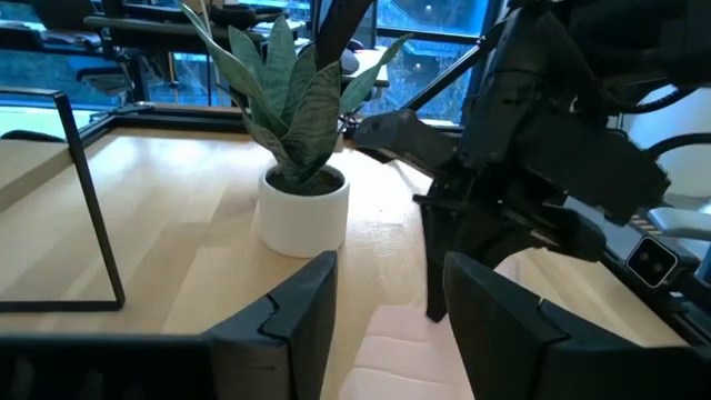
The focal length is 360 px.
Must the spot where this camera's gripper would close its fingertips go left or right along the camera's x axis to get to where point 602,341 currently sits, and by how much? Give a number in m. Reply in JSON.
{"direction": "right", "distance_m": 0.029}

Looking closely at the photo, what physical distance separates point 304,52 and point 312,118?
0.052 metres

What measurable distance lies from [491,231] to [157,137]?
61.7 centimetres

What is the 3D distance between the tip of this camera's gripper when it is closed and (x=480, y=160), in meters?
0.141

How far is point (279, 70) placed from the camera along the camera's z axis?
0.354 metres

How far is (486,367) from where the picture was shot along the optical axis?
0.251ft

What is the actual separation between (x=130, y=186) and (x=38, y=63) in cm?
275.8

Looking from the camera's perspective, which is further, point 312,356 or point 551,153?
point 551,153

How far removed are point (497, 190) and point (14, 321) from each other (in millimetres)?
378

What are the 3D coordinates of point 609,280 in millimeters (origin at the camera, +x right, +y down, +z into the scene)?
(291, 89, 413)

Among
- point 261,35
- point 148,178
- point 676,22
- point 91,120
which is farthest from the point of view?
point 261,35

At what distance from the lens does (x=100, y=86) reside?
7.905 feet

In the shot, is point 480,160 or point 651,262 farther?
point 651,262

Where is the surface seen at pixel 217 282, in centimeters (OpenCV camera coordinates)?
(-13.6, 7.6, 34.4)

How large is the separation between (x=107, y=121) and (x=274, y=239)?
47.9 centimetres

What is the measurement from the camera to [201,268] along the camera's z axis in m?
0.359

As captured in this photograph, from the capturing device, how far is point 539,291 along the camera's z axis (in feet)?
1.254

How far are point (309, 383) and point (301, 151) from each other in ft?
0.945

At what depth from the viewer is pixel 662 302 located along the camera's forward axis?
0.374 m

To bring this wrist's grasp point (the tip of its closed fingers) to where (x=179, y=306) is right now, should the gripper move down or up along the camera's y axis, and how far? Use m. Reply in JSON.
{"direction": "down", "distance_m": 0.071}

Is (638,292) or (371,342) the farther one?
(638,292)

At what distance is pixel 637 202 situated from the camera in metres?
0.185

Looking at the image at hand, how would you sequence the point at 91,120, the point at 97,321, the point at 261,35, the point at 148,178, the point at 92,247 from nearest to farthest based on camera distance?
the point at 97,321 → the point at 92,247 → the point at 148,178 → the point at 91,120 → the point at 261,35

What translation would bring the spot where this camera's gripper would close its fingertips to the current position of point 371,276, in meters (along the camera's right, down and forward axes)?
(0.003, 0.057, 0.267)

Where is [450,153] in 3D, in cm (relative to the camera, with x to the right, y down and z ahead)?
(6.1, -3.3, 23.9)

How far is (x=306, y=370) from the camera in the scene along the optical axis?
6.8 cm

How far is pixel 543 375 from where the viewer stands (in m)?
0.057
